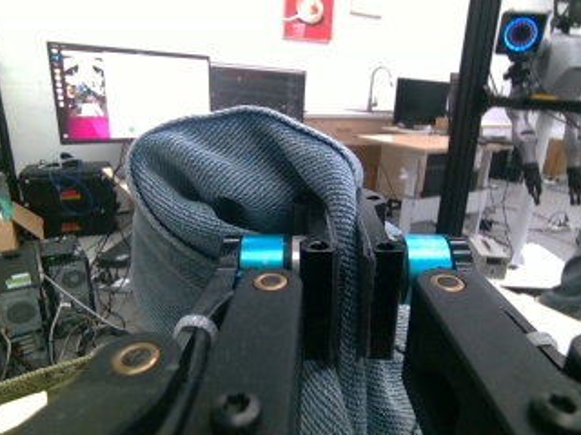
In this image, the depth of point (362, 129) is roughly 3.31 m.
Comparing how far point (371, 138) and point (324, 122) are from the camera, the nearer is point (371, 138).
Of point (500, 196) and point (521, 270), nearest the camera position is point (521, 270).
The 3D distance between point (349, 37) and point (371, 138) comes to 1.31 m.
